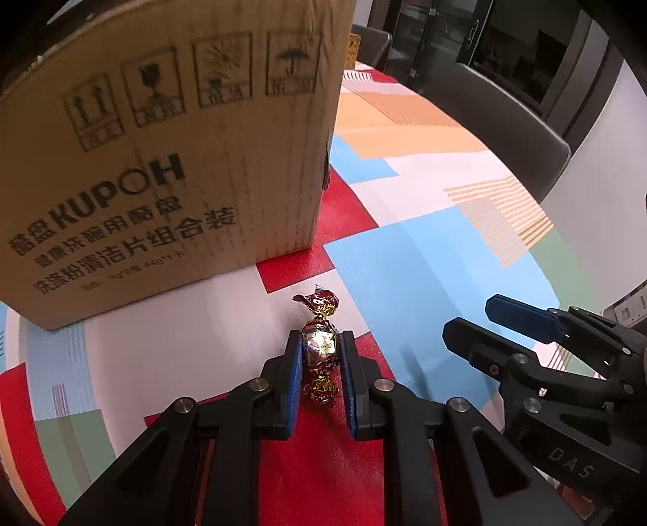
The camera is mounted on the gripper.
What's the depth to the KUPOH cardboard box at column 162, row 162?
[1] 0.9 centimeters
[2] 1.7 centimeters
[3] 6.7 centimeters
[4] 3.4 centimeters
[3]
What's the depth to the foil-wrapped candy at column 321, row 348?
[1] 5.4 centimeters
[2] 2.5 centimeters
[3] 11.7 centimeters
[3]
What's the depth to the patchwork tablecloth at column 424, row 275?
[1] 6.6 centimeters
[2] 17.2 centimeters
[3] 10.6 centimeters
[2]
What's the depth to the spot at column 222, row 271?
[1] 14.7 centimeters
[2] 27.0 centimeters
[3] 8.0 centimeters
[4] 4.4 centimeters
[1]
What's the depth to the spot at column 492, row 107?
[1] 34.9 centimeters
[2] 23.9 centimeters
[1]
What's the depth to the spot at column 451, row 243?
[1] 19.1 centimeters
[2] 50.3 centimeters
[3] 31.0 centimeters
[1]
